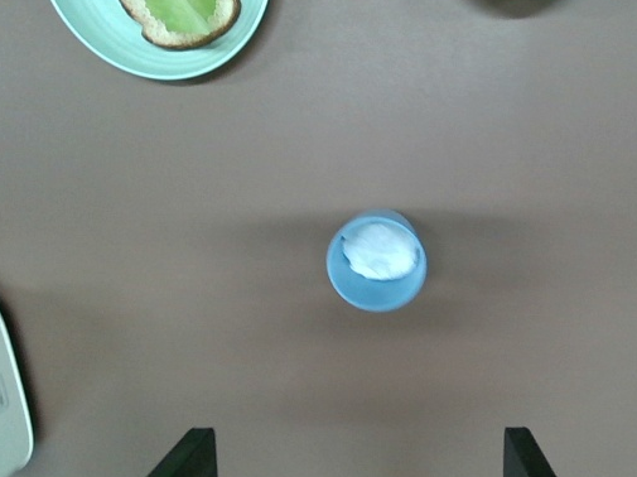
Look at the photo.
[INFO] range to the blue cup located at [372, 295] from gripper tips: 266 mm
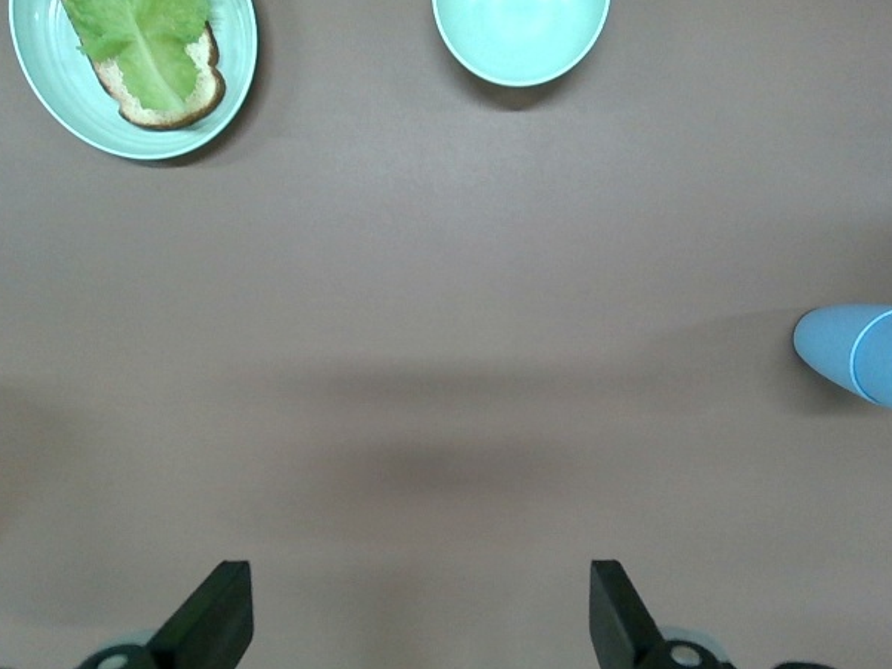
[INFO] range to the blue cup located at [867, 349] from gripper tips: 414 mm
